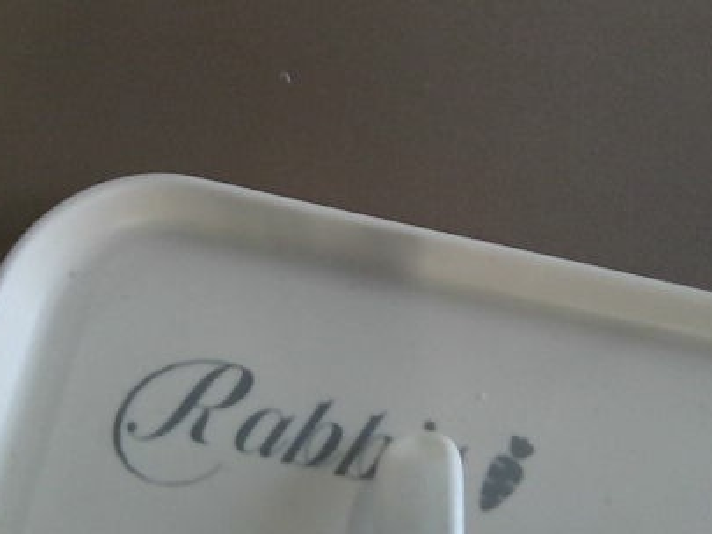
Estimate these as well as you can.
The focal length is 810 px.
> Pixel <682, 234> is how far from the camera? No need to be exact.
189 mm.
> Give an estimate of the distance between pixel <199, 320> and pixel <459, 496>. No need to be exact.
66 mm.
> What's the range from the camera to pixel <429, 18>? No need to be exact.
201 mm.
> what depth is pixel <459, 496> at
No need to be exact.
164 mm.
